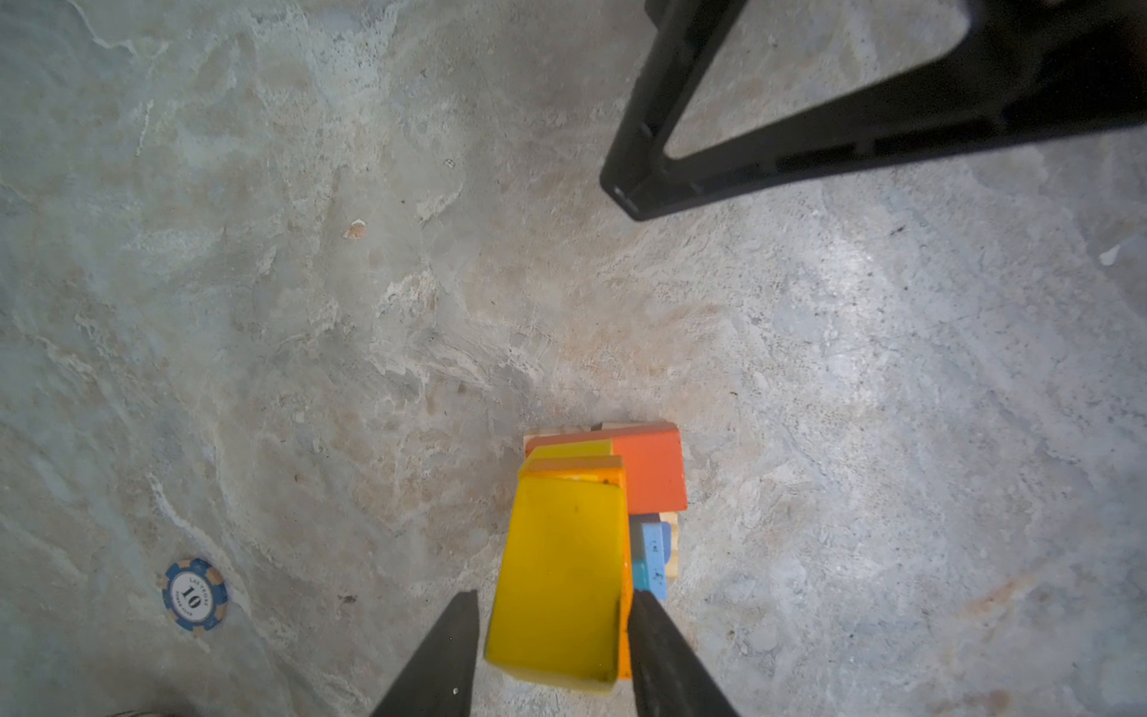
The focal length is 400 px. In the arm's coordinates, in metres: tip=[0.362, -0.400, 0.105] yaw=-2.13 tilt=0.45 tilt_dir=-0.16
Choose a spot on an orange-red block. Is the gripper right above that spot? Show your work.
Orange-red block: pixel (652, 478)
Where the gripper would land: (551, 614)
Gap right in the image ≈ 0.026 m
Gap up in the image ≈ 0.013 m
Image right, in the arm's axes = (cos(yaw), sin(yaw)) = (cos(-2.13), sin(-2.13)) = (-0.531, -0.848)
Image up, in the arm's axes = (-sin(yaw), cos(yaw)) = (0.848, -0.531)
Move = gap right × image right + gap up × image up = 0.026 × (-0.531, -0.848) + 0.013 × (0.848, -0.531) = (-0.003, -0.029) m
New position = tip + move = (0.362, -0.400) + (-0.003, -0.029) = (0.359, -0.429) m
Distance to move = √((-0.003)² + (-0.029)²) = 0.029 m
Lined up (within 0.02 m)? 0.029 ≥ 0.02, so no
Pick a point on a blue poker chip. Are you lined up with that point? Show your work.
Blue poker chip: pixel (195, 595)
Where the gripper would land: (551, 614)
Gap right in the image ≈ -0.222 m
Gap up in the image ≈ -0.068 m, ignoring height (the point only appears above the landing spot because of the viewpoint)
Image right, in the arm's axes = (cos(yaw), sin(yaw)) = (cos(-2.13), sin(-2.13)) = (-0.531, -0.848)
Image up, in the arm's axes = (-sin(yaw), cos(yaw)) = (0.848, -0.531)
Move = gap right × image right + gap up × image up = -0.222 × (-0.531, -0.848) + (-0.068) × (0.848, -0.531) = (0.060, 0.224) m
New position = tip + move = (0.362, -0.400) + (0.060, 0.224) = (0.422, -0.176) m
Distance to move = √(0.060² + 0.224²) = 0.232 m
Lined up (within 0.02 m)? 0.232 ≥ 0.02, so no
